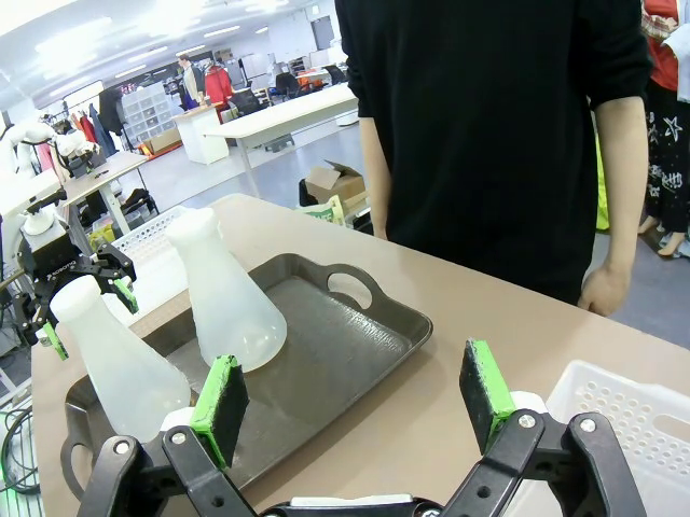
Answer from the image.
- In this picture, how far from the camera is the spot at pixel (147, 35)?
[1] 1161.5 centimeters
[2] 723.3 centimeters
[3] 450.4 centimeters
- 3
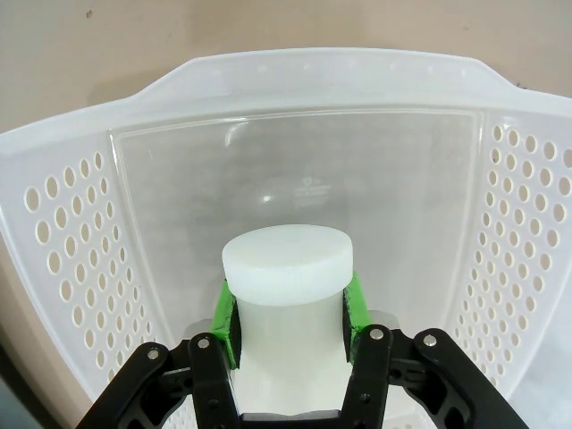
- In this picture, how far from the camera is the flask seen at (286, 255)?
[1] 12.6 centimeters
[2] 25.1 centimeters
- 1
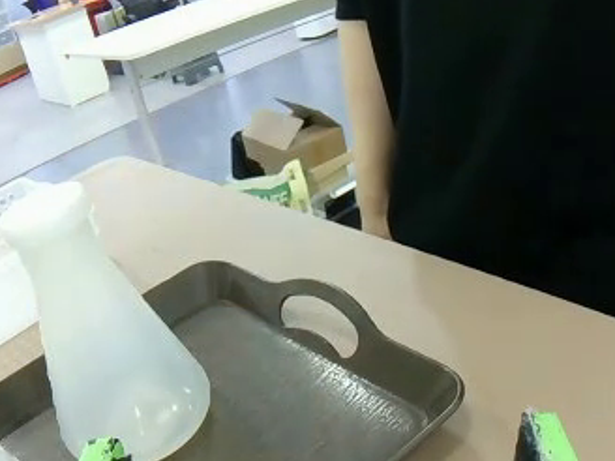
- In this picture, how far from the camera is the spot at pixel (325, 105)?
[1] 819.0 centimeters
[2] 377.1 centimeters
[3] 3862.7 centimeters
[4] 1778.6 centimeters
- 2
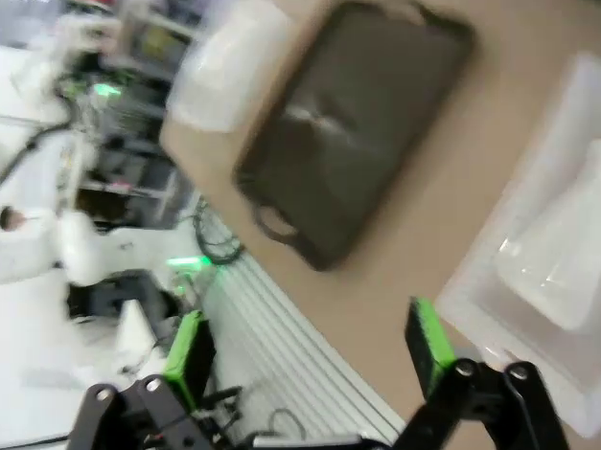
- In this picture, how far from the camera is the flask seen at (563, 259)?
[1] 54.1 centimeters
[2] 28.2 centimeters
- 2
